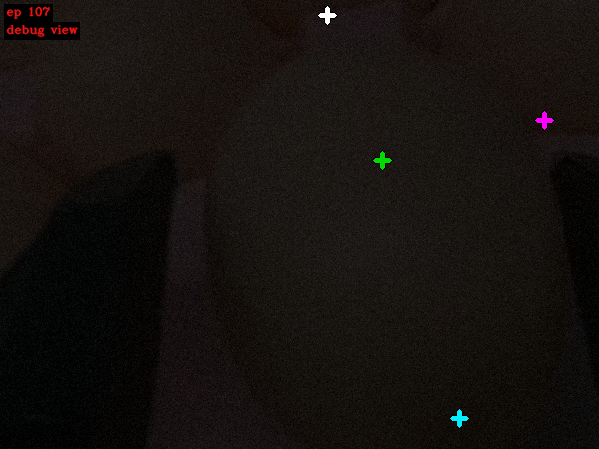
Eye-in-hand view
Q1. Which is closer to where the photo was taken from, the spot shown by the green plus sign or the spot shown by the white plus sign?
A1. the spot shown by the green plus sign

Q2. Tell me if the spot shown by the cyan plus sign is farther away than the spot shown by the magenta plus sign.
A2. no

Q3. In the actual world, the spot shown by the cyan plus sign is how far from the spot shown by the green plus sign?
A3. about 2.7 cm

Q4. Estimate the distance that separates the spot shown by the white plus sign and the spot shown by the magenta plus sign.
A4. about 4.1 cm

